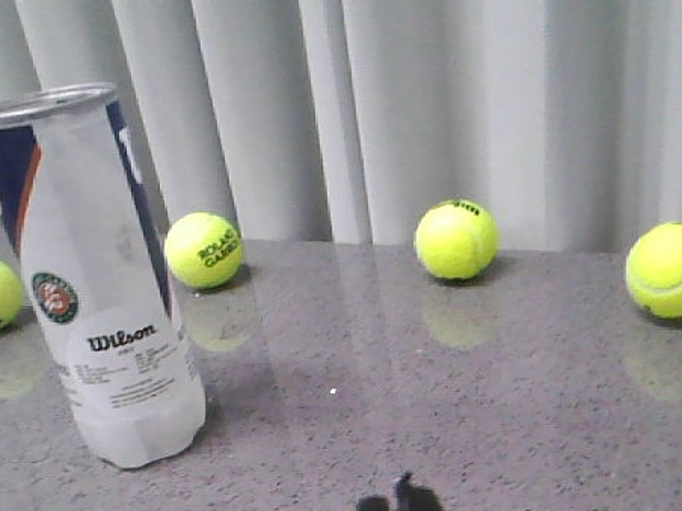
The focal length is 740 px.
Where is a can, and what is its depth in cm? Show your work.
Pixel: (52, 146)
Edges: (29, 297), (160, 251)
Apparent size = sqrt((160 - 29)^2 + (297 - 251)^2) = 139 px
Actual size ≈ 6.9 cm
Distance = focal length * actual size / apparent size = 740 * 6.9 / 139 = 36.7 cm
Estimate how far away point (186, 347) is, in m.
0.43
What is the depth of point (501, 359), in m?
0.51
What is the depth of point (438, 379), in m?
0.50
